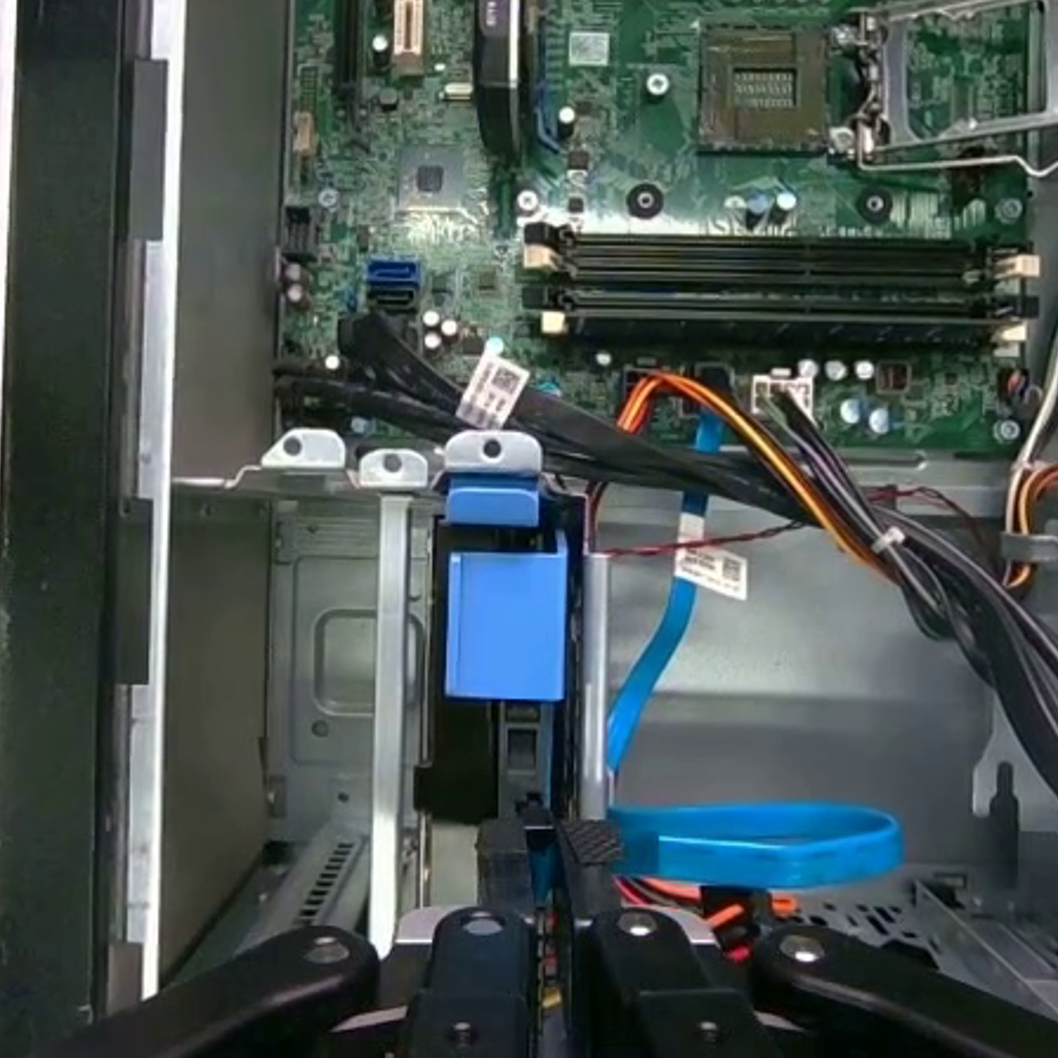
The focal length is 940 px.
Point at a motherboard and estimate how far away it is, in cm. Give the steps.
Location: (575, 159)
Edge pixels: (287, 185), (1028, 190)
Size in pixels = √((1028 − 287)² + (190 − 185)²) = 741 px
Real size ≈ 24.6 cm
Distance from the camera = focal length × real size ÷ size in pixels = 940 × 24.6 ÷ 741 = 31.2 cm
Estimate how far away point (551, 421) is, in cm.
24.7
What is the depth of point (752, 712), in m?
0.33
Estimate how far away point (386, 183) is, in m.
0.32
